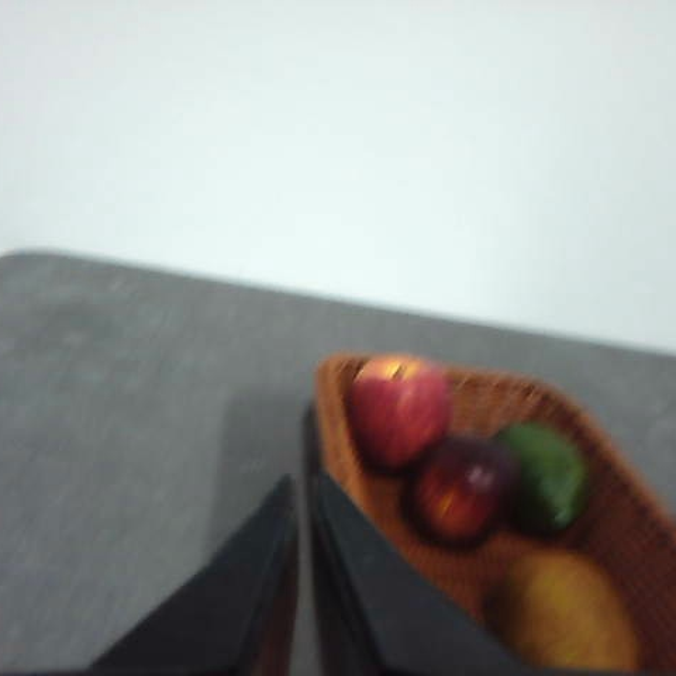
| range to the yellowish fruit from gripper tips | 20.9 cm. |
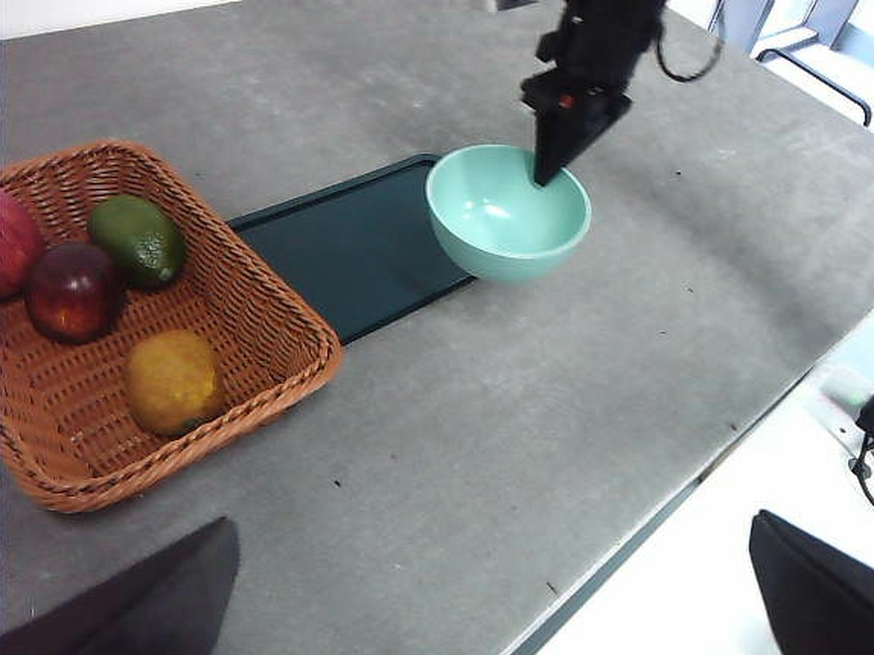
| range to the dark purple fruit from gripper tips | 43.4 cm. |
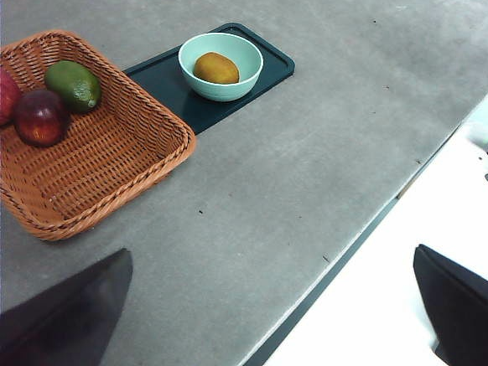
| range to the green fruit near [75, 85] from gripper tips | 44.7 cm. |
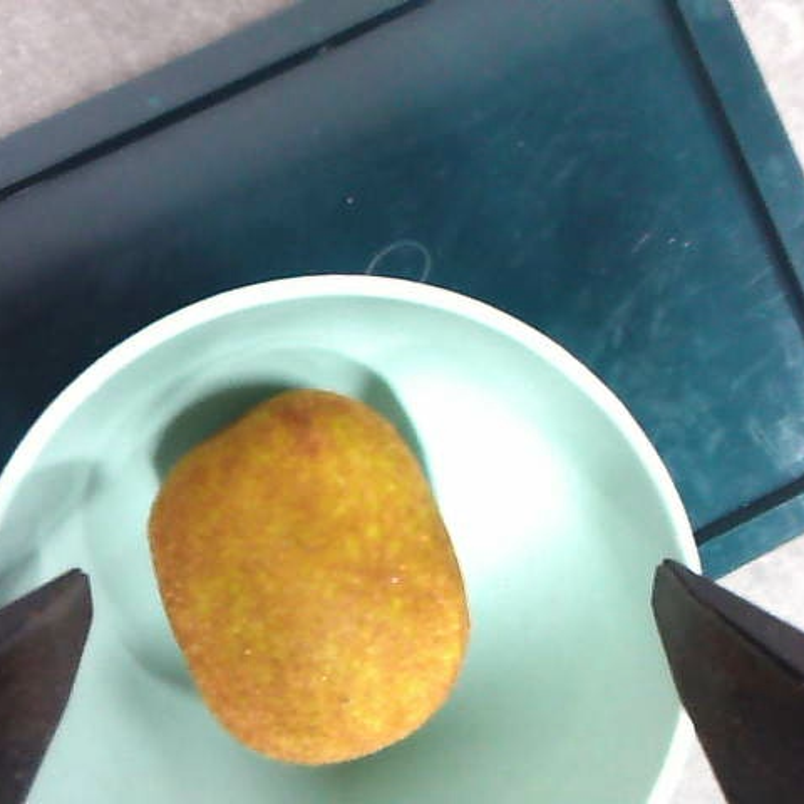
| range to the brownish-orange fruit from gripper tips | 1.8 cm. |
